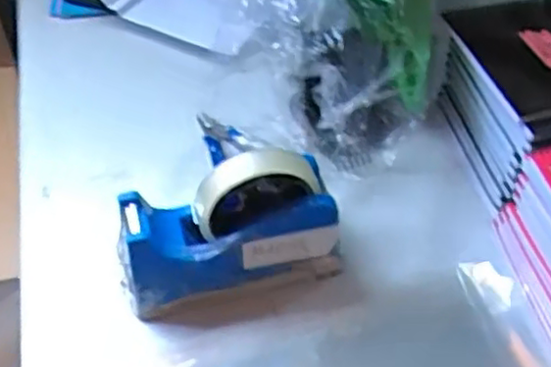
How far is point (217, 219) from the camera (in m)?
0.460
